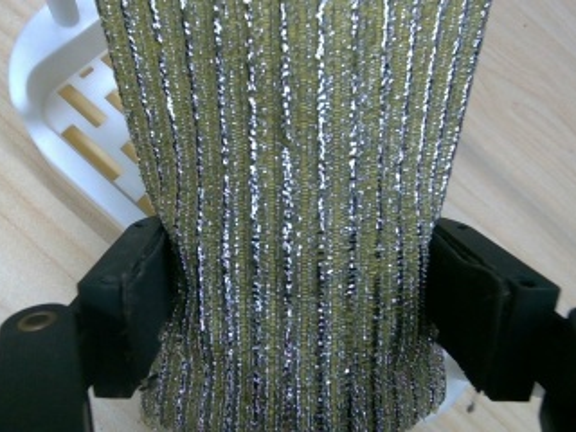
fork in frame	No.
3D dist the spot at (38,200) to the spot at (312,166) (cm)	10.2
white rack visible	Yes.
